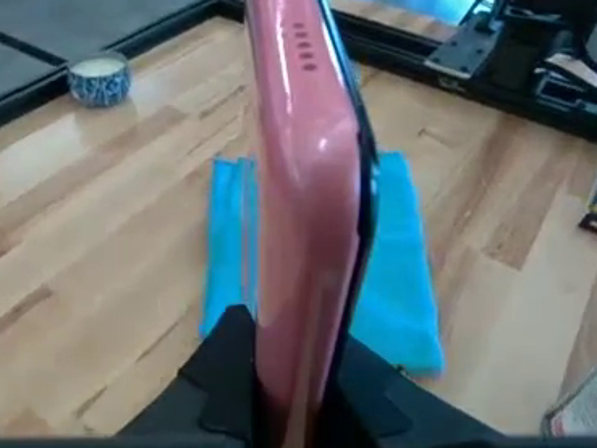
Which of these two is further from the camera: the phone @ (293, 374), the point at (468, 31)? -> the point at (468, 31)
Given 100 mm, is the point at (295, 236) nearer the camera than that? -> yes
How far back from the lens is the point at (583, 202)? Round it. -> 49 cm
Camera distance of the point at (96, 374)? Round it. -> 29 cm
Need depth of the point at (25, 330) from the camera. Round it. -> 31 cm
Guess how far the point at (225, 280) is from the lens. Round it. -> 35 cm
